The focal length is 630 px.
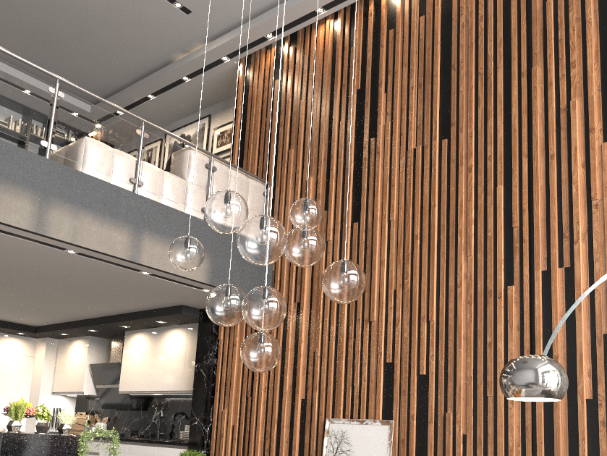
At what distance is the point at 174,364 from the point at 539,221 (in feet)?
14.8

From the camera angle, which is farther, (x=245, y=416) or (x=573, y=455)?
(x=245, y=416)

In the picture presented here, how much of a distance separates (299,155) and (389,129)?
112 centimetres

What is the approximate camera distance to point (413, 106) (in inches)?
242

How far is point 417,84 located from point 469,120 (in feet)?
2.51

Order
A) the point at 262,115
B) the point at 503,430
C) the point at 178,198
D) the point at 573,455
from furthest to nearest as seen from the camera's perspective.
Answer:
the point at 262,115 > the point at 178,198 > the point at 503,430 > the point at 573,455

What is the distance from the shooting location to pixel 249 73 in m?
7.96

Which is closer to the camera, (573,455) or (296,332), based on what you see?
(573,455)

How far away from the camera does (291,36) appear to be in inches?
300

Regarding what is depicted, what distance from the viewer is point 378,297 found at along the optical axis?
18.9 ft

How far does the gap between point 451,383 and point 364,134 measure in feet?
8.68

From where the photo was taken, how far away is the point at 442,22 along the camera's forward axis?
20.5 ft

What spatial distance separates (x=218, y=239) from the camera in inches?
244

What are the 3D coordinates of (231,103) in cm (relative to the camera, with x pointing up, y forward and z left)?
(164, 885, 98)

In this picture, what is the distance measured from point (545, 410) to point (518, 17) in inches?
130

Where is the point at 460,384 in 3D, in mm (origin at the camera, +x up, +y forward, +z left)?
(-1251, 4982, -1262)

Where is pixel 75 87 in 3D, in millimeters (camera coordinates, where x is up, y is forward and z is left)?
(1134, 5370, 1865)

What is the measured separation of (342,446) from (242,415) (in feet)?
4.49

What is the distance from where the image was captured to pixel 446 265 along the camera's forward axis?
17.8 ft

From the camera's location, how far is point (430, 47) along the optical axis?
20.4 feet

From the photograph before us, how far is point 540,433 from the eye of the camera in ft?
14.7

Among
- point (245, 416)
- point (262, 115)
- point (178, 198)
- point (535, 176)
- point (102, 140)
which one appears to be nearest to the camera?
point (535, 176)
